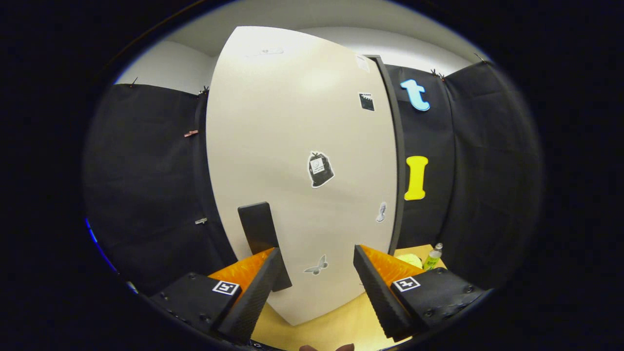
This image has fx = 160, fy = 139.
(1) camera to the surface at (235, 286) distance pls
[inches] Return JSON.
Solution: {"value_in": 2.5}
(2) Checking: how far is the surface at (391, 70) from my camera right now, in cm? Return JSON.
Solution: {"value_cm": 72.6}
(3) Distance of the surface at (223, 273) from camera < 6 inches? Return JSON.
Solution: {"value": true}
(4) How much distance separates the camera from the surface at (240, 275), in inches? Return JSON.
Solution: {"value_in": 3.3}
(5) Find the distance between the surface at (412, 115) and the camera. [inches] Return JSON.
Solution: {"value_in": 30.5}
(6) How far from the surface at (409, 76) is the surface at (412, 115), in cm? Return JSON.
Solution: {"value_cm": 36.8}
